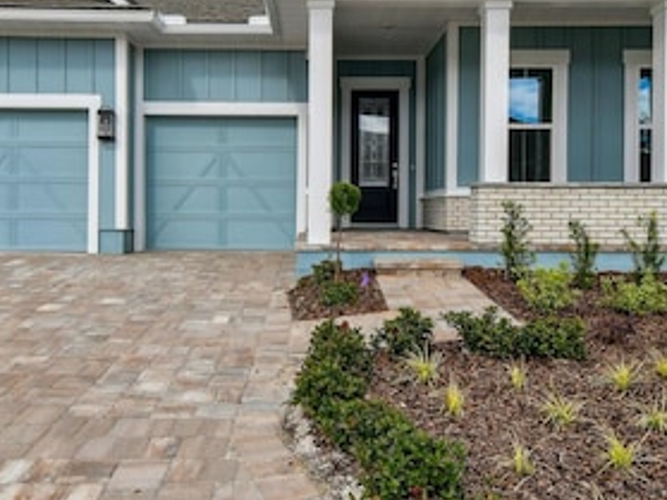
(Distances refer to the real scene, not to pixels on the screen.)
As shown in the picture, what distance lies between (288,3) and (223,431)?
7635 millimetres

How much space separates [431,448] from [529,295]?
370 centimetres

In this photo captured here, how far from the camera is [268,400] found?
4378mm

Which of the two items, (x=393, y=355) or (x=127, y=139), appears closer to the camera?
(x=393, y=355)

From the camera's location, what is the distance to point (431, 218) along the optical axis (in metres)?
11.6

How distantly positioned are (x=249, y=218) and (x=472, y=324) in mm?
7834

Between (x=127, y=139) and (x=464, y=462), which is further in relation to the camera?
(x=127, y=139)

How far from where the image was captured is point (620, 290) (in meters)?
6.31

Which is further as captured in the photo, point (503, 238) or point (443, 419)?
point (503, 238)

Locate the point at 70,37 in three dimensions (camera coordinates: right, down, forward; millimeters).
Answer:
(-4140, -3354, 11327)

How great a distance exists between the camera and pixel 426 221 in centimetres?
1197

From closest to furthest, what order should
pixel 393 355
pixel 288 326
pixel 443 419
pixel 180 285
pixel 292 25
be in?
1. pixel 443 419
2. pixel 393 355
3. pixel 288 326
4. pixel 180 285
5. pixel 292 25

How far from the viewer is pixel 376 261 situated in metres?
8.67

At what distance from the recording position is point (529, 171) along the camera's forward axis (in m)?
10.9

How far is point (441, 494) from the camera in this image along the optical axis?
285 cm

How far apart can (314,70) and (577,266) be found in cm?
391

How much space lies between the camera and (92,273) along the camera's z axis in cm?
937

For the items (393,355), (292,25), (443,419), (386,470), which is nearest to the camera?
(386,470)

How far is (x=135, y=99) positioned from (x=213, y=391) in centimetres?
847

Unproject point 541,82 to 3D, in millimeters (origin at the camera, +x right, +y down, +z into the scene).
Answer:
(3112, -2517, 10942)

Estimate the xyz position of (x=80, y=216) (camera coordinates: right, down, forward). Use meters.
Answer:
(-4.05, -0.54, 11.60)

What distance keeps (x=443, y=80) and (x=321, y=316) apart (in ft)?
18.4

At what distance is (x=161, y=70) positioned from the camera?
1217 centimetres
